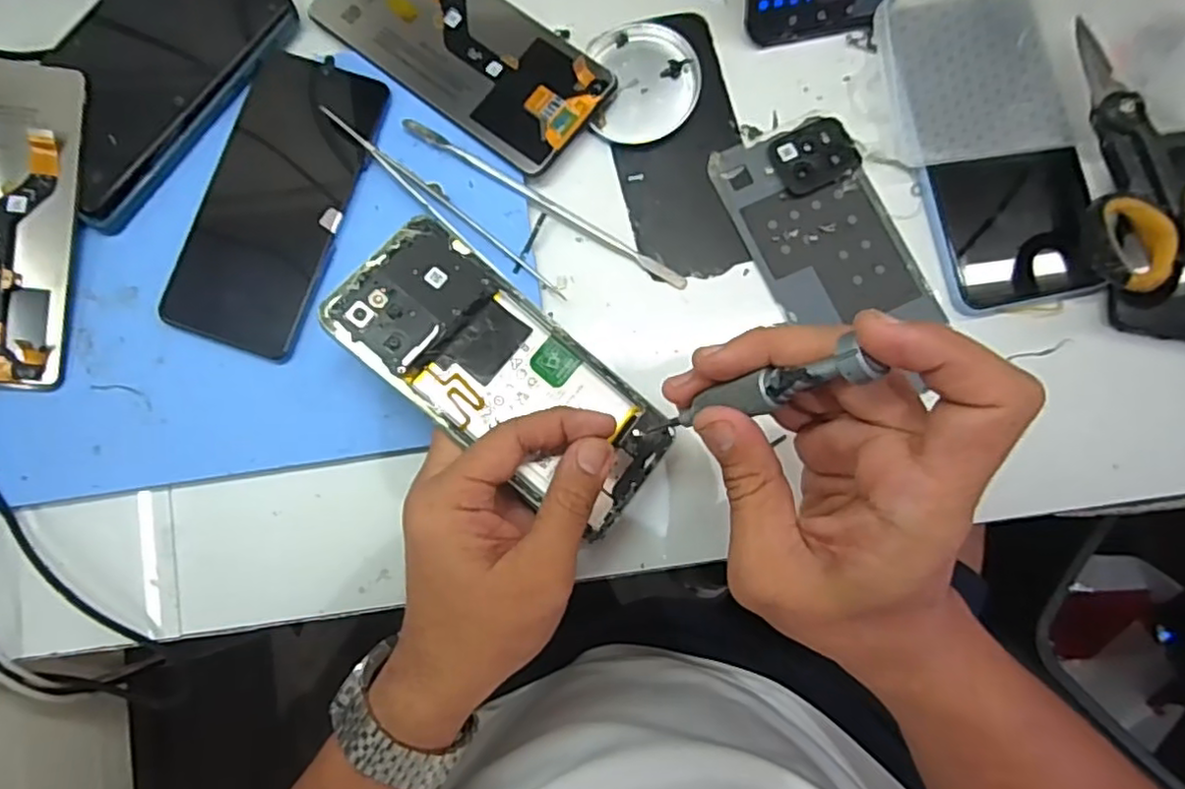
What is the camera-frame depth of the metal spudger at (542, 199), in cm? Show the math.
Edge pixels: (404, 122), (685, 287)
True size across the line of sight ≈ 17.0 cm
Size in pixels = √((685 - 404)² + (287 - 122)²) = 326 px
Focal length ≈ 660 px
Depth = focal length · true size / size in pixels = 660 · 17.0 / 326 = 34.4 cm
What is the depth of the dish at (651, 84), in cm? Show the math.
Edge pixels: (645, 21), (645, 146)
True size across the line of sight ≈ 6.7 cm
Size in pixels = 146 - 21 = 125 px
Depth = focal length · true size / size in pixels = 660 · 6.7 / 125 = 35.4 cm
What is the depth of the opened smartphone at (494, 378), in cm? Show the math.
Edge pixels: (367, 260), (637, 494)
True size across the line of sight ≈ 16.5 cm
Size in pixels = √((637 - 367)² + (494 - 260)²) = 357 px
Depth = focal length · true size / size in pixels = 660 · 16.5 / 357 = 30.5 cm
